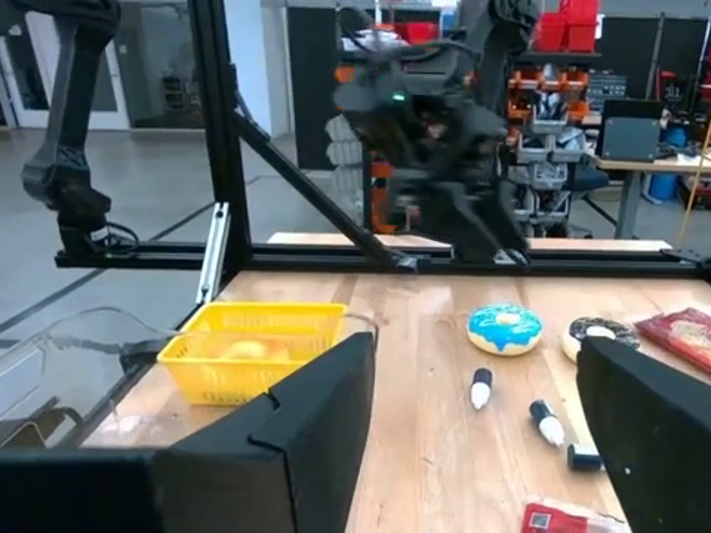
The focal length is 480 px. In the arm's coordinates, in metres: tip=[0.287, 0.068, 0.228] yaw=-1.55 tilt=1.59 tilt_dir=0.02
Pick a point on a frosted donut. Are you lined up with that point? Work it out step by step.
Frosted donut: at (505, 327)
Going straight down, the gripper lands: below the picture
Error right in the picture: about 0.072 m
Error up in the picture: about 0.381 m
Picture right, in the arm's axes = (cos(yaw), sin(yaw)) = (cos(-1.55), sin(-1.55)) = (0.021, -1.000)
Picture up, in the arm's axes = (-sin(yaw), cos(yaw)) = (1.000, 0.021)
Move = error right * picture right + error up * picture up = 0.072 * (0.021, -1.000) + 0.381 * (1.000, 0.021) = (0.383, -0.064) m
Target = tip + move = (0.287, 0.068) + (0.383, -0.064) = (0.670, 0.004) m
Length of the move = sqrt(0.383^2 + (-0.064)^2) = 0.388 m
Lined up (within 0.02 m)? 0.388 >= 0.02, so no
